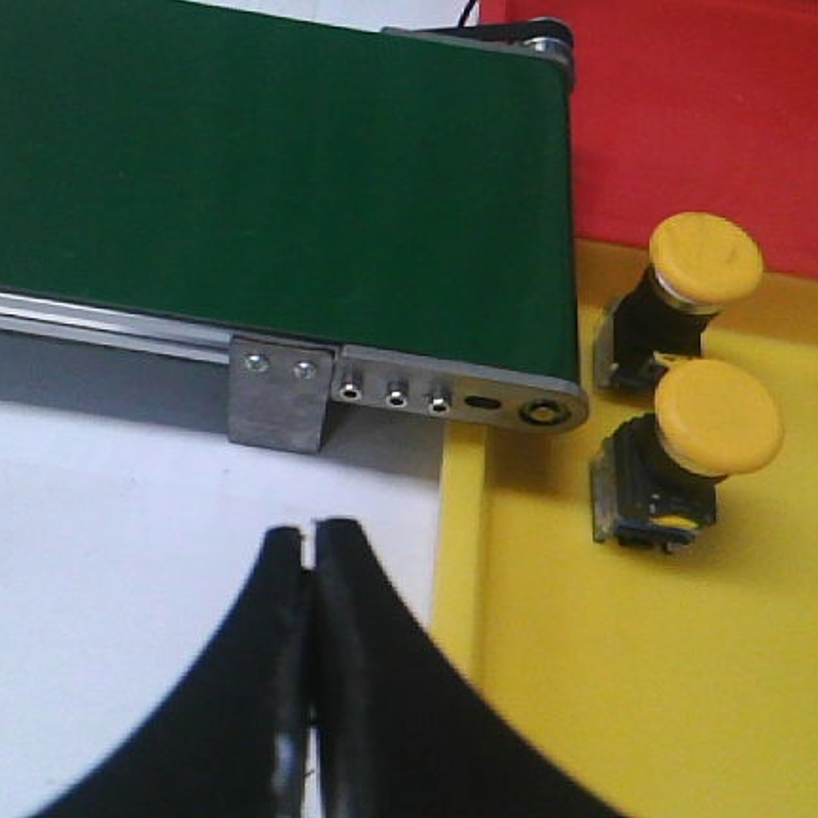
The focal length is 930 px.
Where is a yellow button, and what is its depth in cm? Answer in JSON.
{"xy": [705, 258], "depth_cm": 31.2}
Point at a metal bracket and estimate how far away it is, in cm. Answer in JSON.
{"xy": [281, 381], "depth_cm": 30.0}
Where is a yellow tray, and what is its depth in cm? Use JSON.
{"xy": [735, 675], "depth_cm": 31.2}
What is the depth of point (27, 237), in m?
0.30
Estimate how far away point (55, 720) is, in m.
0.29
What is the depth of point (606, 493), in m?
0.32
